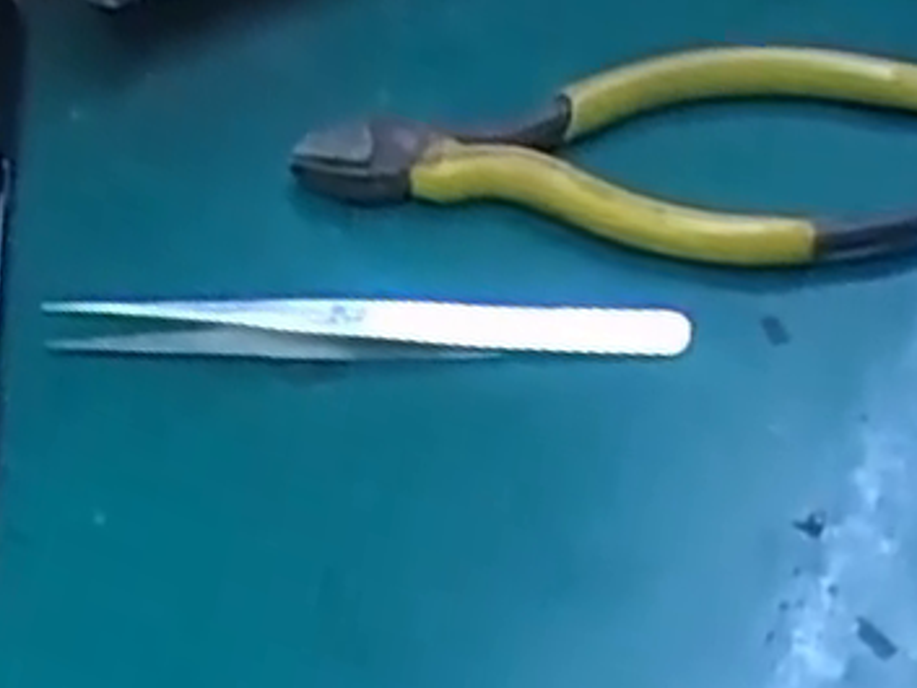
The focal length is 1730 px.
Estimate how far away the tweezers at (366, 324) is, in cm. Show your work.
Edges: (47, 311), (692, 332)
True size parallel to the image plane ≈ 10.8 cm
Apparent size = √((692 - 47)² + (332 - 311)²) = 645 px
Distance from the camera = focal length × true size / apparent size = 1730 × 10.8 / 645 = 29.0 cm
